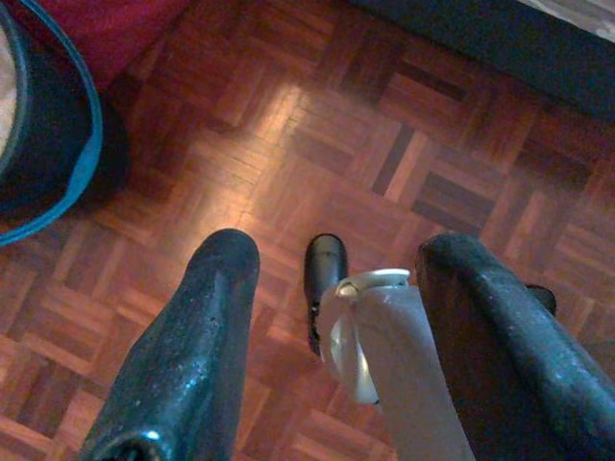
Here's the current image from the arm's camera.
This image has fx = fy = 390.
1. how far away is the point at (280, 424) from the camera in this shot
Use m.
0.676 metres
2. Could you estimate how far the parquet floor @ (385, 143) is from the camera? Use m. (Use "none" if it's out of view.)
0.666 metres
